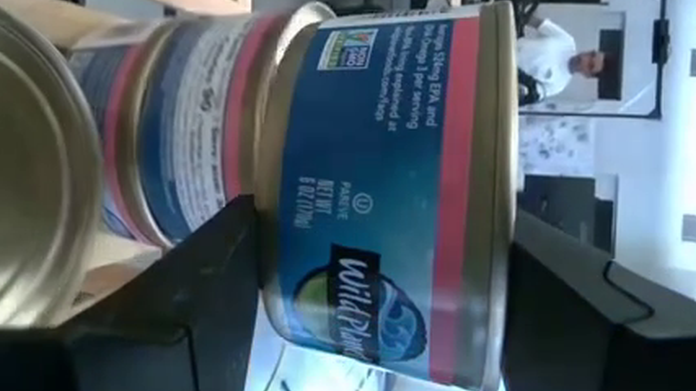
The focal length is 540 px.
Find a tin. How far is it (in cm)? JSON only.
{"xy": [388, 142], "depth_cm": 9.1}
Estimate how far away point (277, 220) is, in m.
0.096
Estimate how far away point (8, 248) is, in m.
0.126
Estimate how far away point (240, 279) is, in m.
0.083
